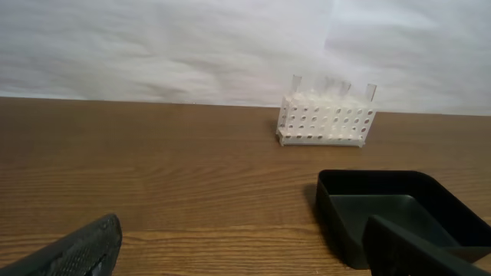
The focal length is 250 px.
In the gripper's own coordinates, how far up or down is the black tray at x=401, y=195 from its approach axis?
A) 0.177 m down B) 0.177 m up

A)

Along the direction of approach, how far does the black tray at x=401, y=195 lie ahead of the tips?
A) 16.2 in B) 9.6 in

B)

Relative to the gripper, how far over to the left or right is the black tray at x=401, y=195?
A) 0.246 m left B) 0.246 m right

B)

